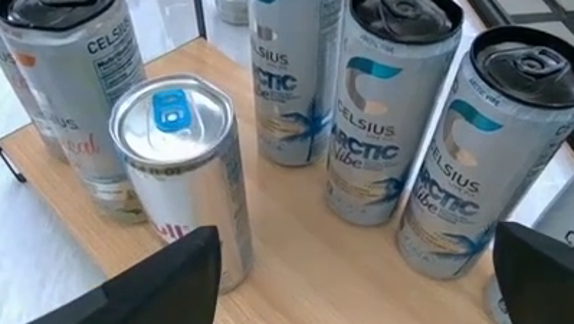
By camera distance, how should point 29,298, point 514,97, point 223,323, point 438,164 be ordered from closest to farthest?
point 514,97, point 438,164, point 223,323, point 29,298

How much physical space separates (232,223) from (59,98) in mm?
102

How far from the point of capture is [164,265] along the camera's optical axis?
83 mm

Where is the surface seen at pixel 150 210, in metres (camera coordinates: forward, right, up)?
(0.223, -0.064, -0.023)

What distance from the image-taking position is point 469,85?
0.632 ft

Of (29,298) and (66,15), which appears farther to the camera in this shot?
(29,298)

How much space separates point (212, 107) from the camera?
0.205m

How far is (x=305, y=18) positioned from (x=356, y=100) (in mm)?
59

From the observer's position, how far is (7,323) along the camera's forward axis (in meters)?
0.323

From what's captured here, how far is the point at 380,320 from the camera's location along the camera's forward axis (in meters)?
0.281

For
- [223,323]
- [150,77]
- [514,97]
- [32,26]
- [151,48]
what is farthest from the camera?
[151,48]

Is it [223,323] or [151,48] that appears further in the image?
[151,48]

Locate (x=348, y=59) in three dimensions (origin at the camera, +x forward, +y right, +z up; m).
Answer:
(0.226, 0.030, 0.049)

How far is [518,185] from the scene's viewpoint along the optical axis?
0.213m

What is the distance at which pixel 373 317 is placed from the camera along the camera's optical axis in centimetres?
28.2

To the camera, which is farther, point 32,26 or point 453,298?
point 453,298

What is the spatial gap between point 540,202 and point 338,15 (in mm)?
249

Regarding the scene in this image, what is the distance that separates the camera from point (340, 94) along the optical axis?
0.810 ft

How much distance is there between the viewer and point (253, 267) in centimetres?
30.4

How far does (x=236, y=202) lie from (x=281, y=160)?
122 mm

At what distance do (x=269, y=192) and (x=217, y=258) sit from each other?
237 mm

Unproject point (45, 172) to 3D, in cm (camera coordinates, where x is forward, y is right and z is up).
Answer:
(35.0, -17.6, -0.8)

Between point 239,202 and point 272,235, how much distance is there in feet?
0.294
